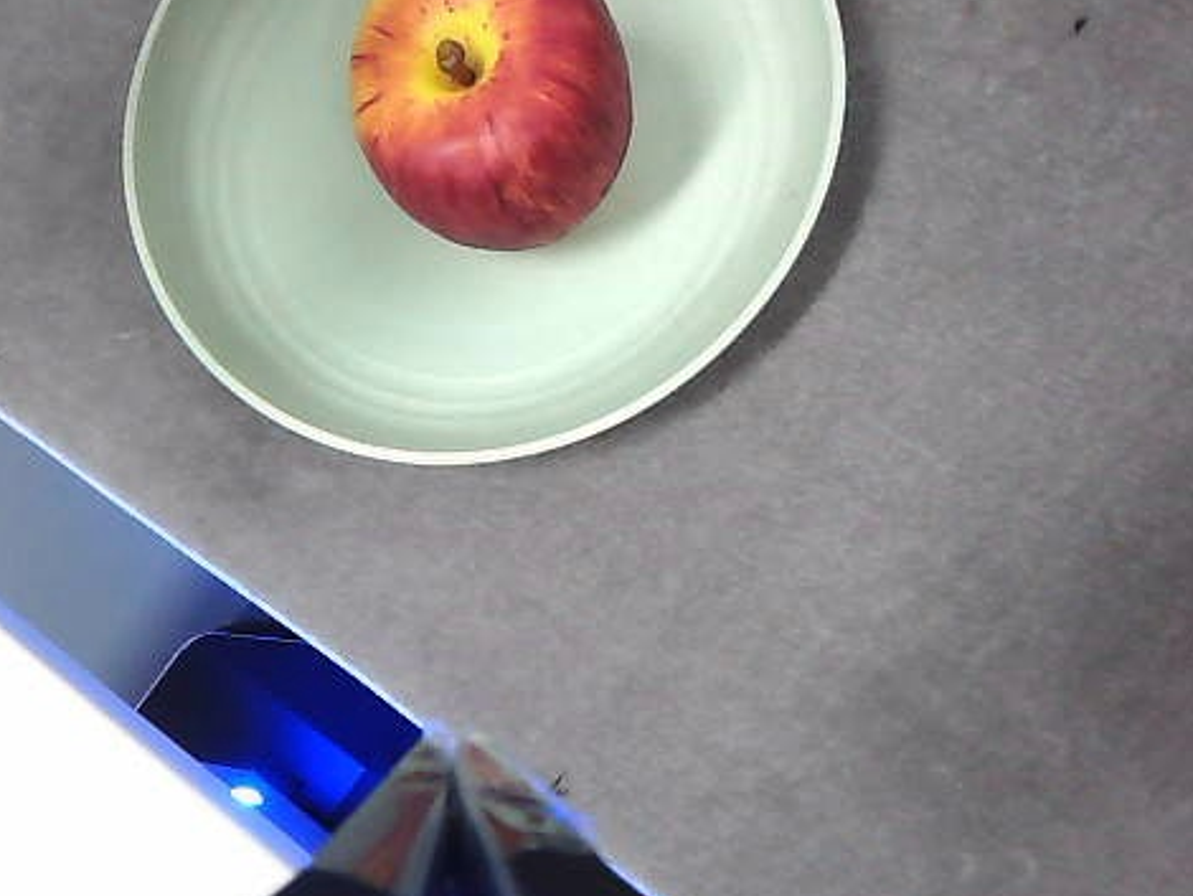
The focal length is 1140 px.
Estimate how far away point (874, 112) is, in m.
0.317
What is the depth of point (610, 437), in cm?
32.0
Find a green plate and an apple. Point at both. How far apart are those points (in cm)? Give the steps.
Green plate: pixel (331, 295), depth ≈ 33.6 cm
Apple: pixel (488, 95), depth ≈ 26.5 cm
Difference across the image ≈ 5.4 cm
Depth difference = 33.6 - 26.5 = 7.1 cm
Total distance = √(difference across the image² + depth difference²) = √(5.4² + 7.1²) = 8.9 cm
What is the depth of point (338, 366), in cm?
32.9
